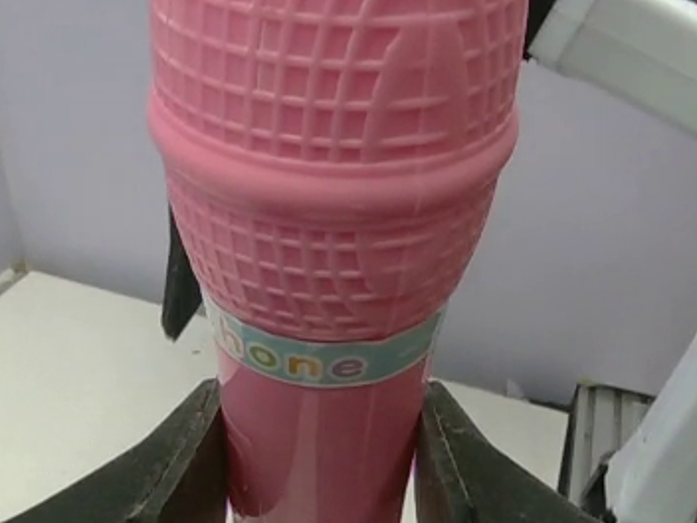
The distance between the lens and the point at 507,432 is 83.0 centimeters.
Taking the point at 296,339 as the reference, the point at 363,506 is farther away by 2.5 centimeters.
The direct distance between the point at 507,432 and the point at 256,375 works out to 76.5 centimeters.
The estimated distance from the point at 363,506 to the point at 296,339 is 4.0 centimeters.
